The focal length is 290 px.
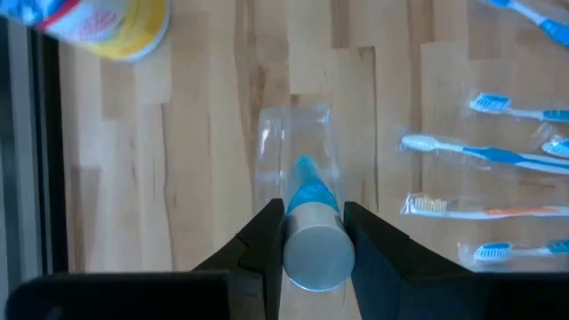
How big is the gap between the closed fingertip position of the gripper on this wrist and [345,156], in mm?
193

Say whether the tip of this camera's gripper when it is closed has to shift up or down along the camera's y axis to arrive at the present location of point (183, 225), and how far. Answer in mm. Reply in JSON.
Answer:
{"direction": "down", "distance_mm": 51}

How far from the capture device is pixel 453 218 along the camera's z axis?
0.281m

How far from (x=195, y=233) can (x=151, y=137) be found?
11.8 cm

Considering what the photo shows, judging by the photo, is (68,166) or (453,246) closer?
(453,246)

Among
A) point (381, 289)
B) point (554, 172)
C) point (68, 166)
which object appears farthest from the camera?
point (68, 166)

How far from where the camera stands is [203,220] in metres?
0.316

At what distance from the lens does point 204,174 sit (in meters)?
0.314

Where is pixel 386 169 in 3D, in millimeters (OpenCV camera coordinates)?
(100, 7, 290)

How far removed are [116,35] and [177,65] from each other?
0.065 meters

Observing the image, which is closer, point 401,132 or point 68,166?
point 401,132

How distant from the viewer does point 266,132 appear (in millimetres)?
304

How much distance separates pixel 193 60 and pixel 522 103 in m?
0.333

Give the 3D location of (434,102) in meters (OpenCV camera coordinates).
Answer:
(0.145, -0.059, 0.282)

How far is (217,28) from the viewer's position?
12.14 inches

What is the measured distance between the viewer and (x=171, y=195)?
1.050 ft

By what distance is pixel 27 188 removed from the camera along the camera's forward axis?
0.323 meters

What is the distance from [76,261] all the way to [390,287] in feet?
1.301

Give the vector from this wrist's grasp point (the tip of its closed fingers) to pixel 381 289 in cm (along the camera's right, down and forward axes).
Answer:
(1.3, 1.2, -4.0)

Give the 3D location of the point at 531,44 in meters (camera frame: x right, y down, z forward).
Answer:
(0.231, -0.112, 0.269)

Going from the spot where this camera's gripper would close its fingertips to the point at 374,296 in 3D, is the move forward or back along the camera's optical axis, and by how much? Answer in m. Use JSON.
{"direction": "back", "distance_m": 0.036}

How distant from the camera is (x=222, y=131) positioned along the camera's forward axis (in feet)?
1.019

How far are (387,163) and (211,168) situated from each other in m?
0.185

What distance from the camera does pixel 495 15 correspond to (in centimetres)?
27.3

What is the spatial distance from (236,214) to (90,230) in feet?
0.587

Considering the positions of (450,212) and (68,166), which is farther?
(68,166)

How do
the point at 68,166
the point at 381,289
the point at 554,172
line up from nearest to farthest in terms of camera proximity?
the point at 381,289 < the point at 554,172 < the point at 68,166
